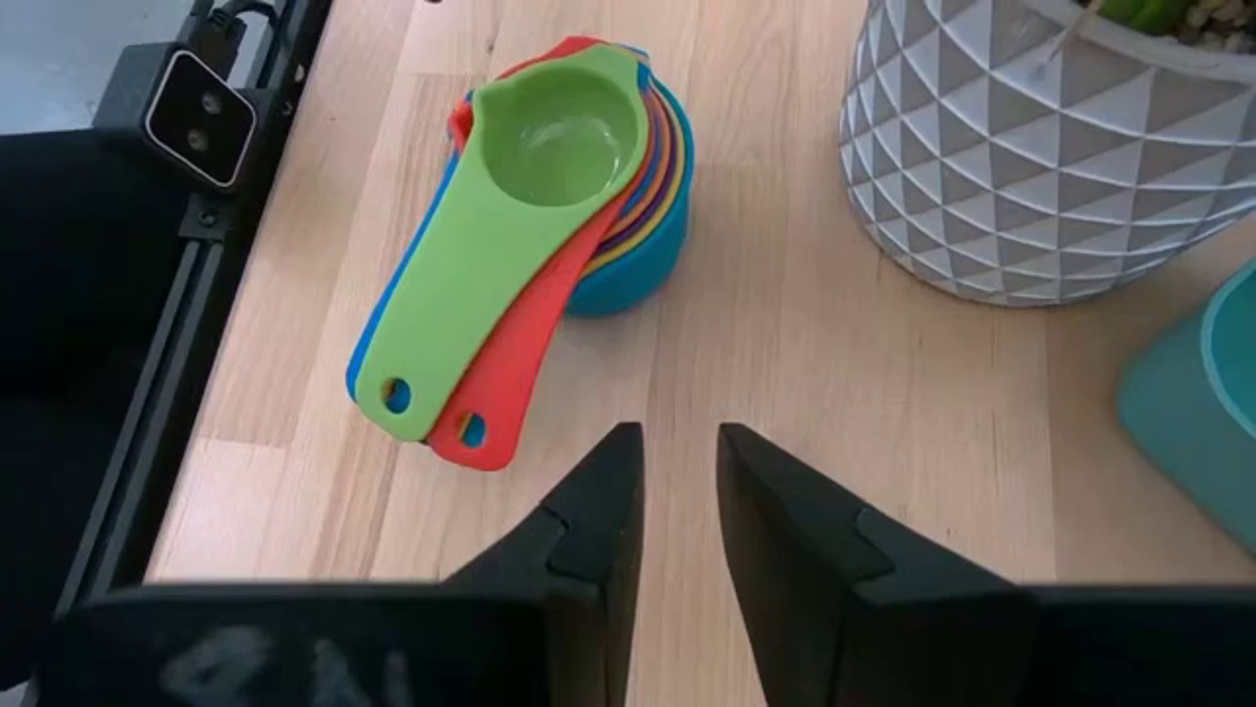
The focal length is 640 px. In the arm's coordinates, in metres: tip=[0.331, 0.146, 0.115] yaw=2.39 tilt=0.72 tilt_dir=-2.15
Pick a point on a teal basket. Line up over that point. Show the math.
Teal basket: at (1188, 381)
Going straight down, the gripper lands at: (710, 522)
Gap right in the picture ≈ 0.133 m
Gap up in the picture ≈ 0.032 m
Picture right, in the arm's axes = (cos(yaw), sin(yaw)) = (cos(2.39), sin(2.39)) = (-0.731, 0.683)
Picture up, in the arm's axes = (-sin(yaw), cos(yaw)) = (-0.683, -0.731)
Move = gap right × picture right + gap up × picture up = 0.133 × (-0.731, 0.683) + 0.032 × (-0.683, -0.731) = (-0.119, 0.067) m
New position = tip + move = (0.331, 0.146) + (-0.119, 0.067) = (0.212, 0.213) m
Length of the move = √((-0.119)² + 0.067²) = 0.137 m
Lined up to begin with (within 0.02 m)? 0.137 ≥ 0.02, so no
